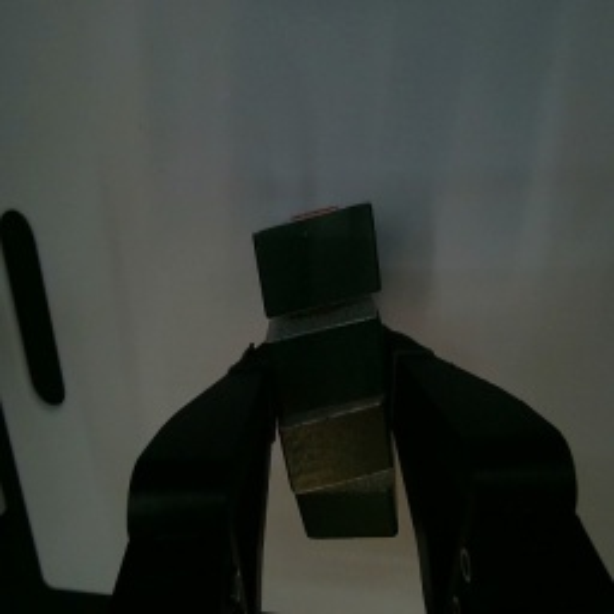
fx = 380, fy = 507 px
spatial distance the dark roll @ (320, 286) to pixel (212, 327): 8 cm
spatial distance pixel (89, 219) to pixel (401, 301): 14 cm
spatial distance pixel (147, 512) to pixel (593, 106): 16 cm
